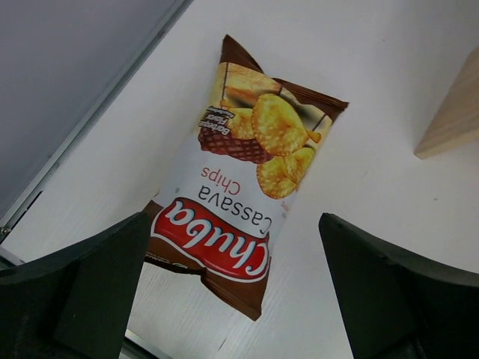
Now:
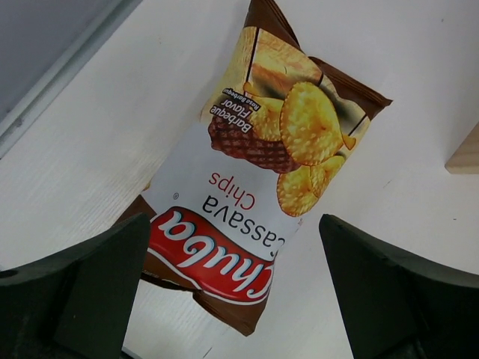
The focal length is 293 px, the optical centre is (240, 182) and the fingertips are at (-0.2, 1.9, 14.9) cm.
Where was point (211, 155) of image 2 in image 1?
[201, 155]
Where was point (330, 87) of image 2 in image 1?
[289, 95]
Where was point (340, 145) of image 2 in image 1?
[307, 139]
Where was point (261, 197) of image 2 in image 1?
[245, 183]
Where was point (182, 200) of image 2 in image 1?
[182, 192]
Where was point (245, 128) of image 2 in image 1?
[225, 131]
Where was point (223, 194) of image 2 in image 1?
[213, 184]
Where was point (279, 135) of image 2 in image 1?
[253, 134]
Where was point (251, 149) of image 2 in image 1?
[232, 147]
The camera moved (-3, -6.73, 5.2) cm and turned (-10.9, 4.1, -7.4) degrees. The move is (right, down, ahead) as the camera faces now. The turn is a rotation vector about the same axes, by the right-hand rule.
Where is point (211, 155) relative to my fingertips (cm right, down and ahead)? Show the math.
Same point in image 1: (201, 155)
Lens distortion: small
With the camera's turn undone = (201, 155) rotated by (10.9, -4.1, 7.4) degrees = (185, 90)
Shift in y = 90 - 155 = -65 px
Pixels from centre = 90 - 182 = -92 px
Depth = (focal length * move down - pixels from centre * move ahead) / shift = (293 * (-6.73) - (-92) * 5.2) / (-65) = (-1971.89 - (-478.4)) / (-65) = -1493.49 / (-65) = 23.0 cm
Right of the camera = (x - centre x) * depth / focal length = (211 - 240) * 23.0 / 293 = -2.3 cm
Down from the camera = (y - centre y) * depth / focal length = (155 - 182) * 23.0 / 293 = -2.1 cm
Offset = (right, down, depth) - fingertips = (-2.3, -2.1, 23.0) - (-0.2, 1.9, 14.9) = (-2.1, -4.0, 8.1) cm
If I closed now, would that point be between the fingertips? no
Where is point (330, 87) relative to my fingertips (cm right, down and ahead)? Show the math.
Same point in image 1: (289, 95)
Lens distortion: small
With the camera's turn undone = (289, 95) rotated by (10.9, -4.1, 7.4) degrees = (286, 38)
Shift in y = 38 - 87 = -49 px
Pixels from centre = 38 - 182 = -144 px
Depth = (focal length * move down - pixels from centre * move ahead) / shift = (293 * (-6.73) - (-144) * 5.2) / (-49) = (-1971.89 - (-748.8)) / (-49) = -1223.09 / (-49) = 25.0 cm
Right of the camera = (x - centre x) * depth / focal length = (330 - 240) * 25.0 / 293 = 7.7 cm
Down from the camera = (y - centre y) * depth / focal length = (87 - 182) * 25.0 / 293 = -8.1 cm
Offset = (right, down, depth) - fingertips = (7.7, -8.1, 25.0) - (-0.2, 1.9, 14.9) = (7.9, -10.0, 10.1) cm
If I closed now, would that point be between the fingertips? no
